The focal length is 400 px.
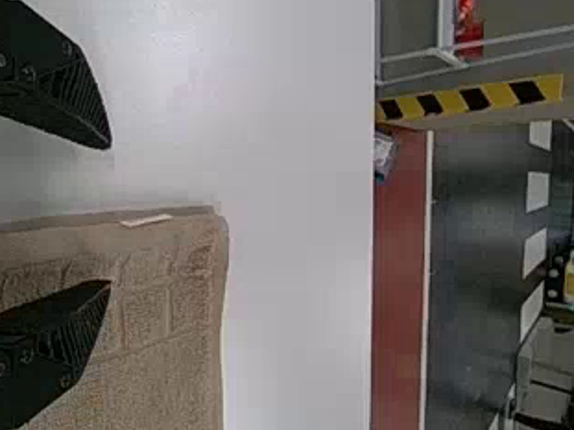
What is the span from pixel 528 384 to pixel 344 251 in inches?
268.10

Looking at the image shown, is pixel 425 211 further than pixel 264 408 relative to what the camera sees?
Yes

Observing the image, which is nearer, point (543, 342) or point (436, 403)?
point (436, 403)

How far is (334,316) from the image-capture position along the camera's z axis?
0.382 m

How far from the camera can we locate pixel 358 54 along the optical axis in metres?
0.385

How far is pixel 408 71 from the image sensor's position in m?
1.897

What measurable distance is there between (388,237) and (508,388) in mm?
4290

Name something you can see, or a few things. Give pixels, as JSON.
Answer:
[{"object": "towel", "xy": [168, 327]}]

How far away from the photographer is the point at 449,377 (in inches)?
135.58

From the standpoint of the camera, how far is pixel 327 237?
0.365 meters

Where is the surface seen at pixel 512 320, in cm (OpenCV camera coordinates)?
(287.8, 135.4, 535.4)

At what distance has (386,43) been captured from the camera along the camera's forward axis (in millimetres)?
1948

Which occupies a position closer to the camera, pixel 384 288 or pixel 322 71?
pixel 322 71

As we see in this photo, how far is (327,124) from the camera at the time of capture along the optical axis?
35.3 cm

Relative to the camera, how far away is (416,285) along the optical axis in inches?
109.91

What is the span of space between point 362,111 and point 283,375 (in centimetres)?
25.4

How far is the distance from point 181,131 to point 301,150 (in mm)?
119

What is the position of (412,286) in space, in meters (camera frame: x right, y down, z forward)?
(0.834, 0.483, 2.757)
